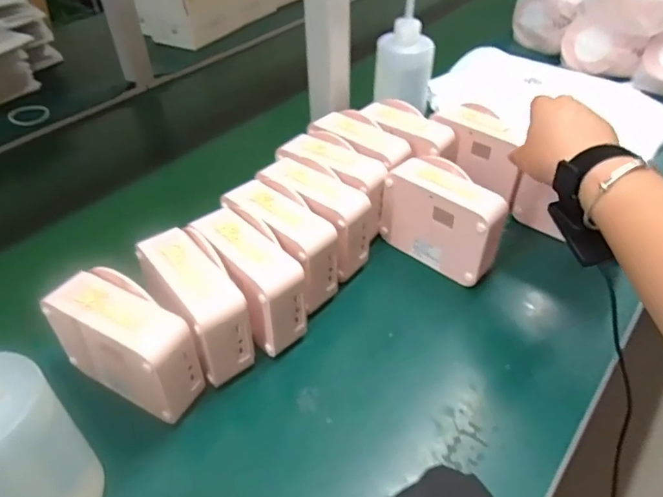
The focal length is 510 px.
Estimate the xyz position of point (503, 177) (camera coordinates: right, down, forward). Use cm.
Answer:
(20.5, -8.5, 61.1)

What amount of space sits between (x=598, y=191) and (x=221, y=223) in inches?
12.55

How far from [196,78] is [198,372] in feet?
2.561

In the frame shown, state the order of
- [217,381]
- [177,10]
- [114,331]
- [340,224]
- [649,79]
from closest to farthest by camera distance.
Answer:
[114,331]
[217,381]
[340,224]
[649,79]
[177,10]

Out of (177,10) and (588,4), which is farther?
(177,10)

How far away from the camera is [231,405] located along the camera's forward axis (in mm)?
452

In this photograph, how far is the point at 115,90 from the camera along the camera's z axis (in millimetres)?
916

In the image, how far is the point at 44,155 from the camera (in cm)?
82.2

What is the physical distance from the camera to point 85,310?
40.2 centimetres

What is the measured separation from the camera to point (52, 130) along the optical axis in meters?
0.823

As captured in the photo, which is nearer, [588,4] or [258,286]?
[258,286]

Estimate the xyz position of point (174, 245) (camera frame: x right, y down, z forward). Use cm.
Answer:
(-14.1, -0.3, 45.9)

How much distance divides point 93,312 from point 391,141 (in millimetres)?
361

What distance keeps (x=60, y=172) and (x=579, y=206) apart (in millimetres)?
789

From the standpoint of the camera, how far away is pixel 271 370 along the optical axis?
47.9cm

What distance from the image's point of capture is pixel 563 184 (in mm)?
419

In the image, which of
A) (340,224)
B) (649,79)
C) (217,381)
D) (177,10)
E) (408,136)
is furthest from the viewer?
(177,10)

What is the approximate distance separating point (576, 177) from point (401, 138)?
0.230 meters

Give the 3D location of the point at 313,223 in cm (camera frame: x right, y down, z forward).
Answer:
(-1.7, -2.3, 48.3)

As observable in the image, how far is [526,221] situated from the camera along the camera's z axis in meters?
0.616

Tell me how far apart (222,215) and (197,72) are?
67.3cm

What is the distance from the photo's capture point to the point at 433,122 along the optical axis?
618 mm

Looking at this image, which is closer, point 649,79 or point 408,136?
point 408,136
